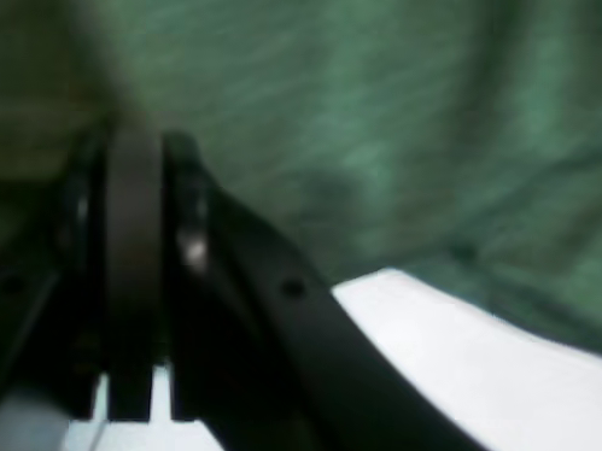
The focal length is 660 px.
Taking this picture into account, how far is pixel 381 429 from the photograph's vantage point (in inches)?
2.51

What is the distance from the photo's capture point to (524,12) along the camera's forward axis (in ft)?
0.55

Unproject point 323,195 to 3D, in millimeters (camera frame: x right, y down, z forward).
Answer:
(4, -7, 159)

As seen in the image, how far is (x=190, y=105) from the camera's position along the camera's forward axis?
0.14 m

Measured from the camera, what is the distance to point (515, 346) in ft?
0.69

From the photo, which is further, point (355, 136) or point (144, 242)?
point (355, 136)

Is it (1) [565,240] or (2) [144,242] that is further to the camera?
(1) [565,240]

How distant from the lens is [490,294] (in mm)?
197

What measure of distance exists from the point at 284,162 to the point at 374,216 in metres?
0.03

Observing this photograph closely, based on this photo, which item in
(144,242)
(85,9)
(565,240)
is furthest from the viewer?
(565,240)

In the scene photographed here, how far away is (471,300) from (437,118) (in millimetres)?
61

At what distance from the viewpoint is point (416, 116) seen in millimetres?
162

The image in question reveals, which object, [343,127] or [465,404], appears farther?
[465,404]

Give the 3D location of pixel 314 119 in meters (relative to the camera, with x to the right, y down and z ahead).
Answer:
(0.002, -0.024, 0.156)

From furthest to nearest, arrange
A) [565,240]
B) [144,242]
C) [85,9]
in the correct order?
[565,240], [85,9], [144,242]

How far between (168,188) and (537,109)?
4.06 inches

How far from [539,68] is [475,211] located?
0.04 m

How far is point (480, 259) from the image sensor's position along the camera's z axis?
0.616ft

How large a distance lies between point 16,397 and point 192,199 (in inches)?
1.52

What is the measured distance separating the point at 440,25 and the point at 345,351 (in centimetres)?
10.9

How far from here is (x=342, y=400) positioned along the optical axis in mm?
66

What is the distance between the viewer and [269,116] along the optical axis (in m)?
0.15

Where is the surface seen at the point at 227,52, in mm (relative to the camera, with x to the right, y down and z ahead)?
(-17, -39, 149)
